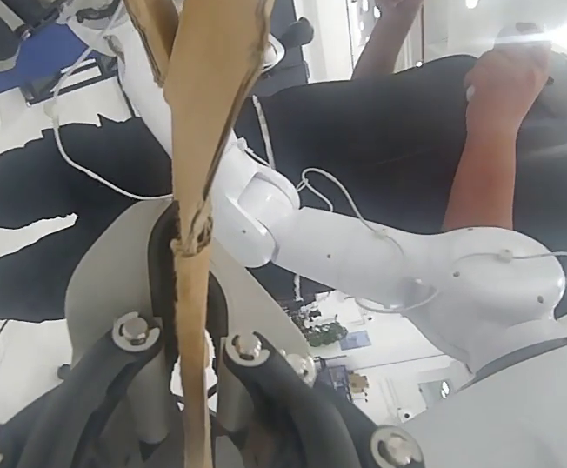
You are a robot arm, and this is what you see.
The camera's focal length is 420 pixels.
1. Judging from the image, how far is the spot at (394,143) from the spot at (449,419)?
A. 28.3 cm B. 42.0 cm C. 92.7 cm D. 62.4 cm
B. 42.0 cm
2. In this image, which is closer: the spot at (450,298) or the spot at (150,268)?
A. the spot at (150,268) B. the spot at (450,298)
A. the spot at (150,268)
3. Is the spot at (449,419) nearer to the point the photo was taken from than the spot at (394,143)?
A. Yes B. No
A. Yes
4. Please determine whether the spot at (383,352) is closer to the camera than the spot at (61,41).
A. Yes B. No
B. No
